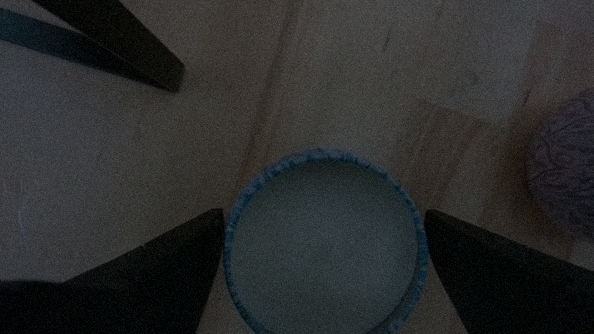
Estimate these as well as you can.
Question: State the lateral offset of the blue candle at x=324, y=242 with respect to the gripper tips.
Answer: Left: 0.2cm

